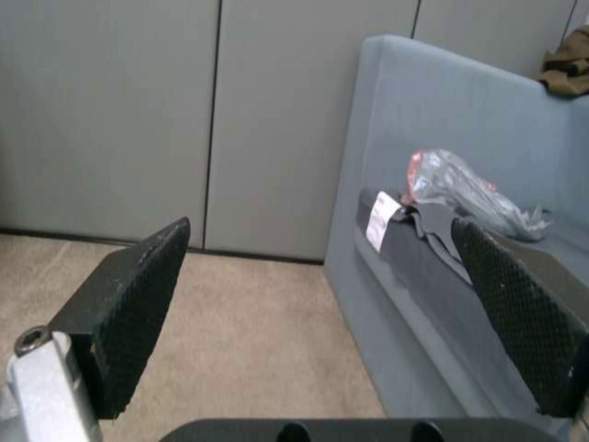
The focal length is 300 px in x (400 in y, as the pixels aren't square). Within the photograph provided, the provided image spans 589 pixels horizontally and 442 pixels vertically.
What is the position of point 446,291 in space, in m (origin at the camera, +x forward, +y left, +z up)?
(0.512, -0.267, -0.090)

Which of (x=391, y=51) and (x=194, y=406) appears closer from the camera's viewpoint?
(x=194, y=406)

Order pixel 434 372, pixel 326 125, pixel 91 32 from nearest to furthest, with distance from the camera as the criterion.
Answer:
pixel 434 372, pixel 91 32, pixel 326 125

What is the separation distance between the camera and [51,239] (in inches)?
32.32

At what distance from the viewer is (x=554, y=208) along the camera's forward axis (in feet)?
3.29

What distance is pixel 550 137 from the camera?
939mm

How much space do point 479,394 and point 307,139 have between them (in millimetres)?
646

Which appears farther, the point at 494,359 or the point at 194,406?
the point at 194,406

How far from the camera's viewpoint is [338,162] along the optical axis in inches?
37.30

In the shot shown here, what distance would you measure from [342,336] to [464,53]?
30.13 inches

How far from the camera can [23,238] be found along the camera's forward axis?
0.79 meters

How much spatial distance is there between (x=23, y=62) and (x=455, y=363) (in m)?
1.05

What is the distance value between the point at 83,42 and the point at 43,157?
253mm

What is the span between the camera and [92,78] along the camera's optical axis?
745mm

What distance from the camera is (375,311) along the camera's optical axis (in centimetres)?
70.3

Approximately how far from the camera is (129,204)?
850mm

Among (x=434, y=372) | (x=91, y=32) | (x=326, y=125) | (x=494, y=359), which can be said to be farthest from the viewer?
(x=326, y=125)

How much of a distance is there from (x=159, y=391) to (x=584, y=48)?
1338 mm

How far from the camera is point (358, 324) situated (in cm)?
77.5

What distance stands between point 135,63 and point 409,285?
0.77 metres

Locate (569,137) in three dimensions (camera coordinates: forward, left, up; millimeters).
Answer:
(953, -903, 208)

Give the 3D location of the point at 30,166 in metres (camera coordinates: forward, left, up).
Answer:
(0.772, 0.687, 0.110)

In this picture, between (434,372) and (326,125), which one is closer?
(434,372)
